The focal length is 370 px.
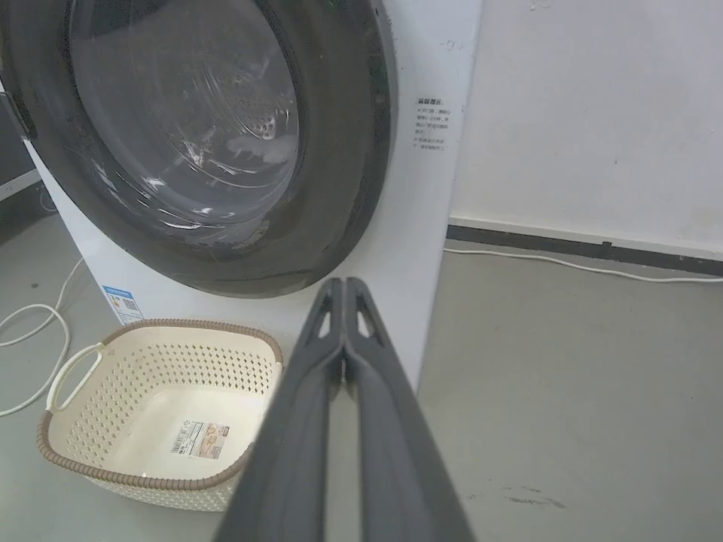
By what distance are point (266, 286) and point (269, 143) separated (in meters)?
0.18

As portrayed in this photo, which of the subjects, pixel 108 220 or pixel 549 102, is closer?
pixel 108 220

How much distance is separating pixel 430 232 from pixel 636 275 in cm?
76.4

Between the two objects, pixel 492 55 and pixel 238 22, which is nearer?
pixel 238 22

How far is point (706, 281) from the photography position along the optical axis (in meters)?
0.89

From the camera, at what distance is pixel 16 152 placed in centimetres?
97.5

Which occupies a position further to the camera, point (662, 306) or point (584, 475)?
point (662, 306)

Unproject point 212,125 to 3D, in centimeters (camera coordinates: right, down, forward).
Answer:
(-18.5, -18.1, 44.2)

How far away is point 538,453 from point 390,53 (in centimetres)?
59.5

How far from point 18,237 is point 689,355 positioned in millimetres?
1765

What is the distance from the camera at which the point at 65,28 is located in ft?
1.24

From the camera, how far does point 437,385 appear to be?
0.68 meters

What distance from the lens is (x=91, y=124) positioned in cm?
44.6

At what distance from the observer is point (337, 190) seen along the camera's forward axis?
0.35 meters

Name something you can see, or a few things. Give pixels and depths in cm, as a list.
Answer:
- door (344,150): 32.7 cm

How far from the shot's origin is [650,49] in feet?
2.27

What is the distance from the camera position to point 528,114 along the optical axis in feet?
2.64

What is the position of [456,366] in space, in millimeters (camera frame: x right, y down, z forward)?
(177, 179, 711)
